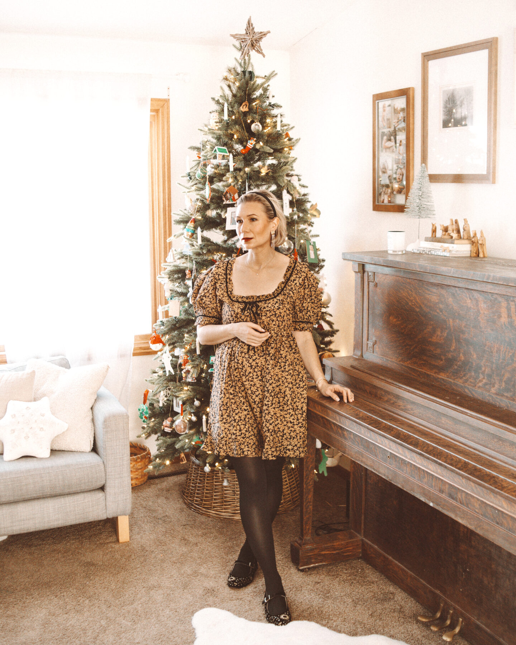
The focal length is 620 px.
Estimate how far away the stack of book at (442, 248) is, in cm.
238.7
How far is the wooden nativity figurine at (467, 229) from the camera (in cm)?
239.0
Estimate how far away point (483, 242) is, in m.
2.36
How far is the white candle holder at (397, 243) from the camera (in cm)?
254.3
